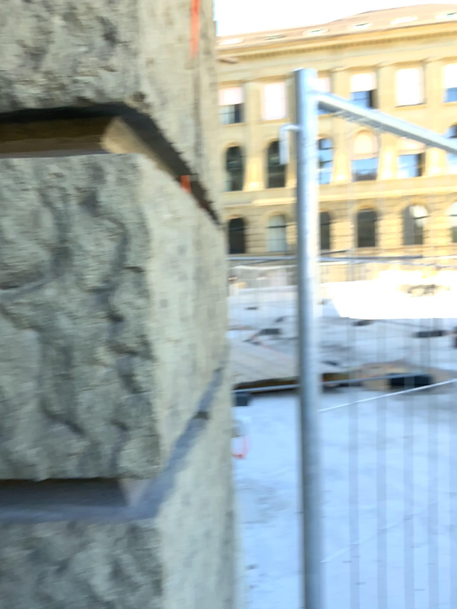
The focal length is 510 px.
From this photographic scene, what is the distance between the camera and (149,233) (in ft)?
2.36

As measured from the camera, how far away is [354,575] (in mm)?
2908

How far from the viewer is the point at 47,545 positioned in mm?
718

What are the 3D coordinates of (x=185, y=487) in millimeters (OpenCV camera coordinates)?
(-79, 333, 922)

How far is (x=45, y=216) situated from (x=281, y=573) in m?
2.86

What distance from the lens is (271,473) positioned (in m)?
4.36

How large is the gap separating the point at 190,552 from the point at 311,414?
13.4 inches

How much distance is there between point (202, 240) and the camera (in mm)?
1341

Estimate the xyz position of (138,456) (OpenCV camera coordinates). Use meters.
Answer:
(-0.13, 0.21, 0.70)

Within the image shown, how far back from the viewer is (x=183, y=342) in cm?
95

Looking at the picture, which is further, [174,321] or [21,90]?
[174,321]

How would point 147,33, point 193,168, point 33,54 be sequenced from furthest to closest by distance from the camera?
point 193,168
point 147,33
point 33,54

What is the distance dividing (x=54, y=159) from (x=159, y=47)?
0.28 m

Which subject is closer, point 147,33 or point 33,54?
point 33,54

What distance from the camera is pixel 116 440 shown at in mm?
707

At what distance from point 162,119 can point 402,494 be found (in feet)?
12.4

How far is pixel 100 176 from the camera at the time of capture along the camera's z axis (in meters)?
0.68

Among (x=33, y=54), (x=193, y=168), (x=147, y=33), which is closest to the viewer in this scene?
(x=33, y=54)

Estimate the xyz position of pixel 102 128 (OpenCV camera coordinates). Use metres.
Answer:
(-0.19, -0.26, 0.76)

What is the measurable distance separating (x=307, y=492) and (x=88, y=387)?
547 mm

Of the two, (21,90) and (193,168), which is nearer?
(21,90)

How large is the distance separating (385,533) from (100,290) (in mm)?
3292

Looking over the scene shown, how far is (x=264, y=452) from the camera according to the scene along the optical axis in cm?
485
